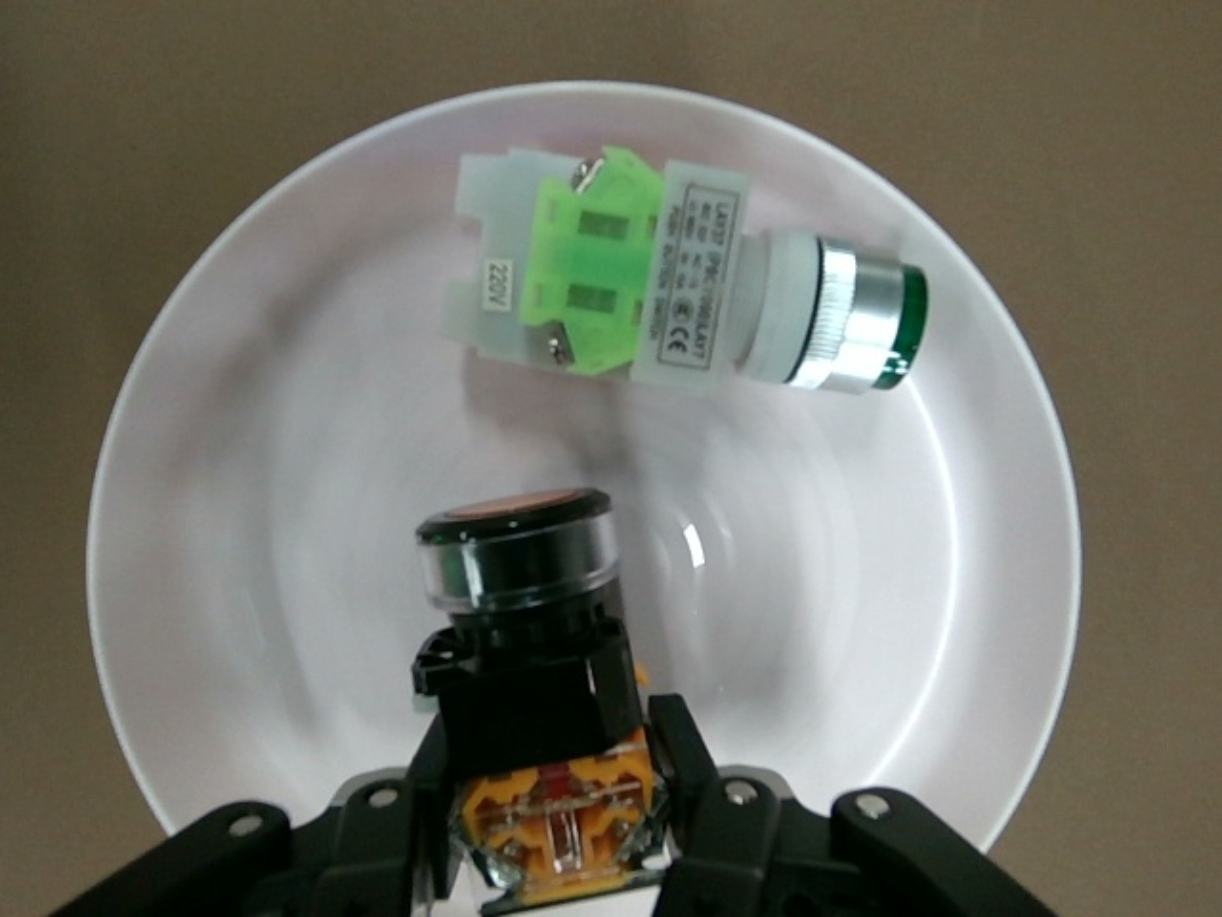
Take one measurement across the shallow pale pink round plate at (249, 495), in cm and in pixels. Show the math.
Real size ≈ 17.6 cm
Edges: (102, 451), (1070, 471)
Size in the image = sqrt((1070 - 102)^2 + (471 - 451)^2) = 968 px
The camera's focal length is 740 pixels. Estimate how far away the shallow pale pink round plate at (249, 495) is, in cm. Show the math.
Distance from the camera = focal length * real size / size in the image = 740 * 17.6 / 968 = 13.5 cm
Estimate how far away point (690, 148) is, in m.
0.134
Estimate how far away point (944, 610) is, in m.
0.153
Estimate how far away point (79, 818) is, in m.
0.158
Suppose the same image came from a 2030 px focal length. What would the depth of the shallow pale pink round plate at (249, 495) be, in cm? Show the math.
Distance from the camera = focal length * real size / size in the image = 2030 * 17.6 / 968 = 36.9 cm
